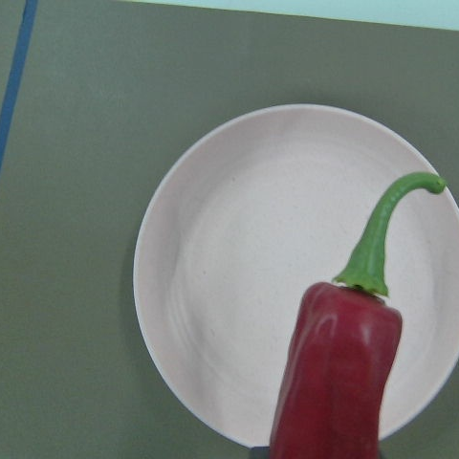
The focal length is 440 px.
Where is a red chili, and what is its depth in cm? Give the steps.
Pixel: (345, 339)
Endpoints: (301, 304), (401, 328)
Apparent size = √((401 - 301)² + (328 - 304)²) = 103 px
Actual size ≈ 2.9 cm
Distance from the camera = focal length × actual size / apparent size = 440 × 2.9 / 103 = 12.4 cm
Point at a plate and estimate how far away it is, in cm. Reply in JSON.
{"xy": [258, 214], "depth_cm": 29.1}
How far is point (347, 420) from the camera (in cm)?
11.9
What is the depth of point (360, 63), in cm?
30.1
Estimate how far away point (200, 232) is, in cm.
29.2
